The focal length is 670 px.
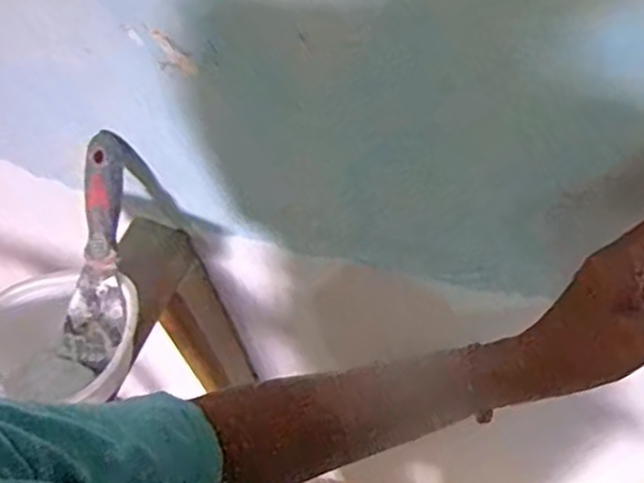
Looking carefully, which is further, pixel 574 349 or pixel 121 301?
pixel 121 301

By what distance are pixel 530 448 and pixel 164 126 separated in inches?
36.63

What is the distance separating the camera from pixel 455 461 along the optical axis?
1.238 m

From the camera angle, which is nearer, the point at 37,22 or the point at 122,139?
the point at 37,22

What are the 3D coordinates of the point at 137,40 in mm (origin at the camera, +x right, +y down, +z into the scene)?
(-124, -135, 453)

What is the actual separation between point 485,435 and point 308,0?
1023 mm

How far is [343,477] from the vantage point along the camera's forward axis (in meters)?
1.331

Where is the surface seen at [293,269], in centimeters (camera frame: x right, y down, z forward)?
(-2.7, 2.6, 63.5)

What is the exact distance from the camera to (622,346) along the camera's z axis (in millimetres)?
336

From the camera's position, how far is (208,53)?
0.445 m

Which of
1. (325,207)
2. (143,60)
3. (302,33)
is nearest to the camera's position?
(302,33)

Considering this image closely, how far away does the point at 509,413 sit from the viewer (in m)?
1.213

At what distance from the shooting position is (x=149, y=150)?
0.563 metres

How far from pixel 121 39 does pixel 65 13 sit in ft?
0.136

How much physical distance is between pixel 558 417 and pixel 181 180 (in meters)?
0.866

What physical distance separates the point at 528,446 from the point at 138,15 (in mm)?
1025

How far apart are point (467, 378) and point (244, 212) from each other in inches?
10.92

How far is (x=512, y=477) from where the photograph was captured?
1185mm

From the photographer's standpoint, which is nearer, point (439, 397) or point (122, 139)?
point (439, 397)

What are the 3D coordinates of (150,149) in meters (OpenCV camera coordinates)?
(-0.143, -0.077, 0.563)

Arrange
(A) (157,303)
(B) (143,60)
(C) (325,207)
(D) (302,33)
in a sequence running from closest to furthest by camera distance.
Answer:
1. (D) (302,33)
2. (B) (143,60)
3. (C) (325,207)
4. (A) (157,303)

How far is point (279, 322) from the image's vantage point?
791mm

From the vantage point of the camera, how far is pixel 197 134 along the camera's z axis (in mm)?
525
